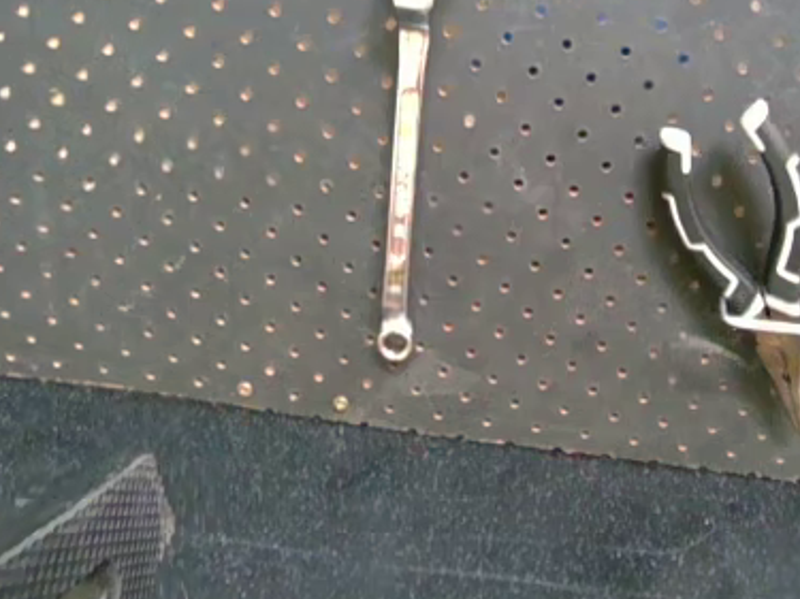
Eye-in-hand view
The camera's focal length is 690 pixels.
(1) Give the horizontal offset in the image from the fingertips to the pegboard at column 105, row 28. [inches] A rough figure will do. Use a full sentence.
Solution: To line the gripper up with the pegboard at column 105, row 28, it needs to move 7 inches left.
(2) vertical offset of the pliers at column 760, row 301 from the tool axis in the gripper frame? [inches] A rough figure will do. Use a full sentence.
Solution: The gripper's vertical error to the pliers at column 760, row 301, expressed in its own frame, is 4 inches down.
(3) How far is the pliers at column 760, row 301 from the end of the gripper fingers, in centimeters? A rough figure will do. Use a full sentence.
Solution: Measured at the fingertips, my distance to the pliers at column 760, row 301 is 25 centimeters.
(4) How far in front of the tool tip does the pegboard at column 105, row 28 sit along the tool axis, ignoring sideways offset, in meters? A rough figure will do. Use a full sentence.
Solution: The remaining forward travel before the fingers are even with the pegboard at column 105, row 28 is 0.24 meters.
